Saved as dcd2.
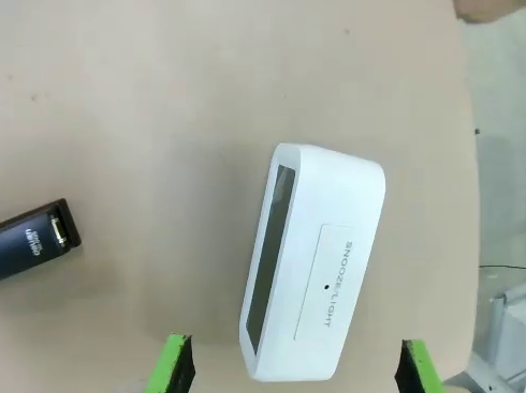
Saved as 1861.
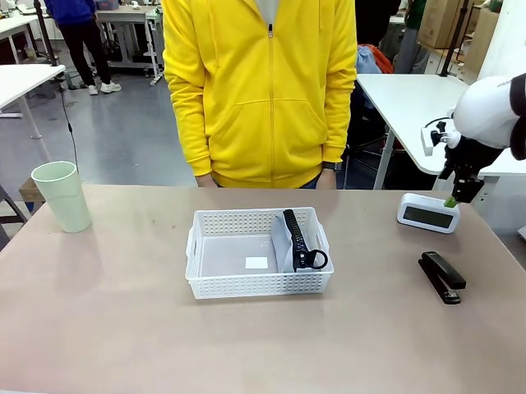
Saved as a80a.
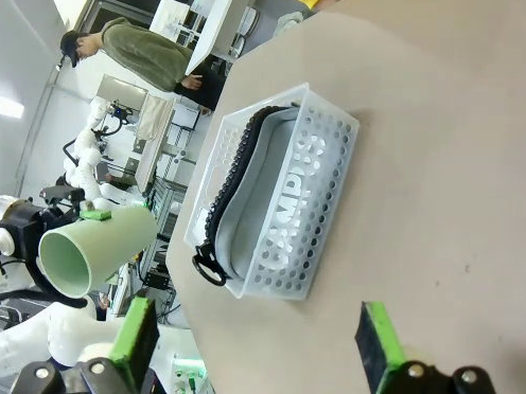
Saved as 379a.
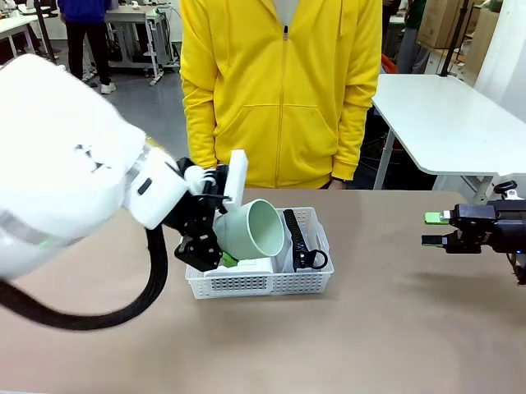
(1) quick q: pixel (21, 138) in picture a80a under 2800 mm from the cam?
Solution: no
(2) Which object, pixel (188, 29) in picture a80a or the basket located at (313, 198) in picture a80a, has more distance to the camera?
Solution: pixel (188, 29) in picture a80a
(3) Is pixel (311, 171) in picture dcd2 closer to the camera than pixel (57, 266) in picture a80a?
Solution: yes
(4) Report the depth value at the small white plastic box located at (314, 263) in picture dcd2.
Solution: approximately 191 mm
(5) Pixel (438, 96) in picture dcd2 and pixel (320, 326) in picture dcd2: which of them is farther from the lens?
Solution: pixel (438, 96) in picture dcd2
